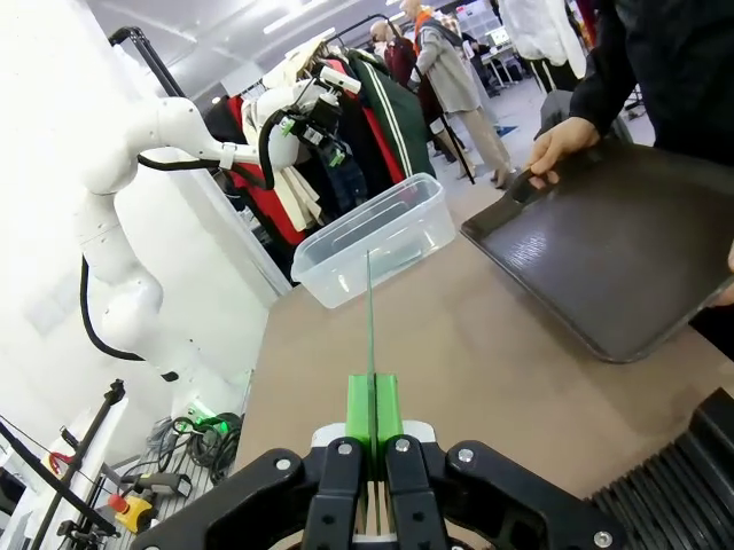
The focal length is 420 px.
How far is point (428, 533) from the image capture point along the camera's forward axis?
0.247 ft

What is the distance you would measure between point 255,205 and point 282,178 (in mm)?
337

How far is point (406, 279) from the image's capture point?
74.8cm

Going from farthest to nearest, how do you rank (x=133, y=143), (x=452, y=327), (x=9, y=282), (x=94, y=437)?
1. (x=9, y=282)
2. (x=94, y=437)
3. (x=133, y=143)
4. (x=452, y=327)

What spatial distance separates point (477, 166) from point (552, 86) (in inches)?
71.46

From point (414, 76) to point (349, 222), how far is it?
2.463 meters

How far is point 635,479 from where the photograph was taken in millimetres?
240

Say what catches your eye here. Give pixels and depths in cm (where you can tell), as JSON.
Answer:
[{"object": "PCB", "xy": [371, 321]}, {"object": "tray", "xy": [625, 248], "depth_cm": 38.0}]

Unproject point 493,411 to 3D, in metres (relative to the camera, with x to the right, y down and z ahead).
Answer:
(0.131, 0.133, 0.403)

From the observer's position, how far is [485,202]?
85.1 cm

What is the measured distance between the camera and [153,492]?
799mm

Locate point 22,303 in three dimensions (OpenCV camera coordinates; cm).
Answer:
(-149.3, 8.3, 134.3)

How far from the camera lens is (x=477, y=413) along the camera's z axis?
41.4cm

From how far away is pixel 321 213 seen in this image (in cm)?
204.5

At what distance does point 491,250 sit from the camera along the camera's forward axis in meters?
0.536

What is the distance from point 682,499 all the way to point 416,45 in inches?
128.55

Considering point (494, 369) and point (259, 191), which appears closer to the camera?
point (494, 369)

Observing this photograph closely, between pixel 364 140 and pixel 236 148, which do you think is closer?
pixel 236 148
